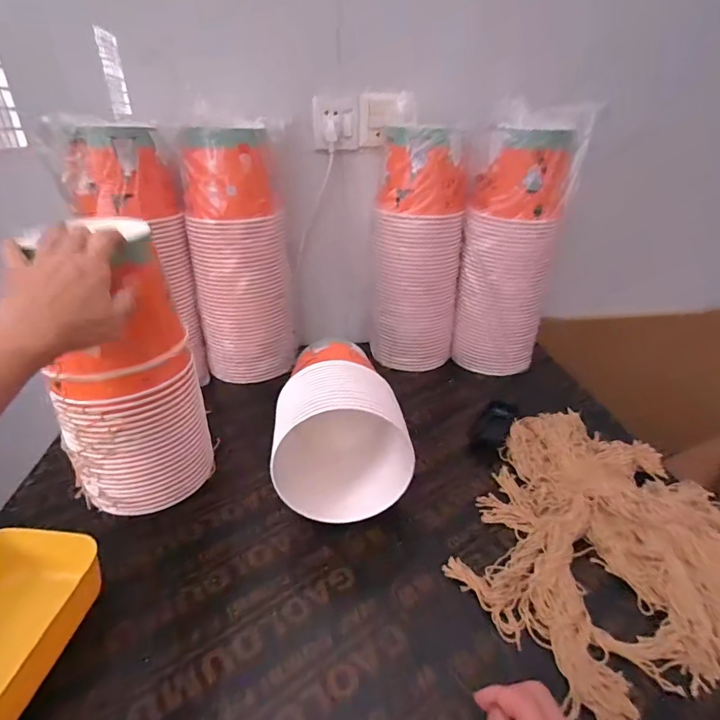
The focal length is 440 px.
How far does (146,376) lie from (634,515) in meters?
0.596

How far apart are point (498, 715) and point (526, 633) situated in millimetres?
124

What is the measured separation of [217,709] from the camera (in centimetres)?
38.4

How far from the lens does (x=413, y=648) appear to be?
431 millimetres

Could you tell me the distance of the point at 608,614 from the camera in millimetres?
482

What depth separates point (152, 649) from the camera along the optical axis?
436mm

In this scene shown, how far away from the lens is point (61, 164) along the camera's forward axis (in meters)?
0.672

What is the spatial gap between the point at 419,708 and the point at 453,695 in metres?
0.034

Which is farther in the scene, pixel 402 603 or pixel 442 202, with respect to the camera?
pixel 442 202

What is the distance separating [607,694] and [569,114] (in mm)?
815

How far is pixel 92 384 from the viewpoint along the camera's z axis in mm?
486

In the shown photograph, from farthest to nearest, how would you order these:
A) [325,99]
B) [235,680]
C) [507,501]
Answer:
[325,99]
[507,501]
[235,680]

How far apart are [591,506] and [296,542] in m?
0.360

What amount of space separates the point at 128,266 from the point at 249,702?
1.373 ft

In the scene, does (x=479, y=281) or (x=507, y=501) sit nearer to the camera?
(x=507, y=501)

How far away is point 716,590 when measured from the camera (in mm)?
457

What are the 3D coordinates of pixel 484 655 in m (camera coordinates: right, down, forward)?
(0.120, 0.287, 0.428)

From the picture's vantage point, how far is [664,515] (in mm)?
516

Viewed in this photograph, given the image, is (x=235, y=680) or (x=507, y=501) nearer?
(x=235, y=680)

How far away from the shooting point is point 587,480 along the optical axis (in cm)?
55.4

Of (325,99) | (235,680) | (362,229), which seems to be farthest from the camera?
(362,229)

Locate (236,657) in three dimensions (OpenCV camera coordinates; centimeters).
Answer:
(-11.7, 28.3, 42.1)

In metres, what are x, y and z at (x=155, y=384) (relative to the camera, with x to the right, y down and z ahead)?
(-0.247, 0.029, 0.534)
